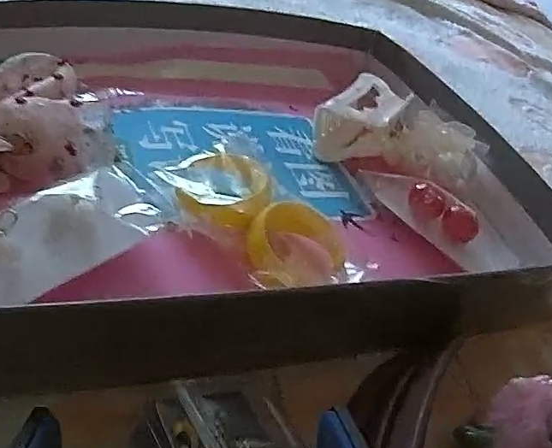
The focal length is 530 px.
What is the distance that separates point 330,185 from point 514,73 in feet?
1.30

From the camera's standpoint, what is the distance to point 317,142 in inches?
10.13

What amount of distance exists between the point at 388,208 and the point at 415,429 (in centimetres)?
13.4

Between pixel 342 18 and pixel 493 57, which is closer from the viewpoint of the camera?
pixel 342 18

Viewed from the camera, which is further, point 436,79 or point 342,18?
point 342,18

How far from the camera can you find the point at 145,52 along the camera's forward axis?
11.75 inches

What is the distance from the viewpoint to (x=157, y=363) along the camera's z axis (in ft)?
0.44

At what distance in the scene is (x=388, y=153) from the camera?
264 mm

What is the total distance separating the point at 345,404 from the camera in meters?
0.16

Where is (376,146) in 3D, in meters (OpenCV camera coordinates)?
(0.050, -0.038, 0.256)

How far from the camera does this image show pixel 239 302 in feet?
0.42

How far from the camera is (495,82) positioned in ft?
1.59

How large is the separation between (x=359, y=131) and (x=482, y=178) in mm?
79

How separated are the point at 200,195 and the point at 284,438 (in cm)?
10.3

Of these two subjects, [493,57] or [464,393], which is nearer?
[464,393]

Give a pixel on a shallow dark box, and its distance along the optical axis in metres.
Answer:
[100,336], 0.119 metres

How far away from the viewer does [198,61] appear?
308 millimetres

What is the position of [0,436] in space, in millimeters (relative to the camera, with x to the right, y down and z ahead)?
(-70, 54, 115)
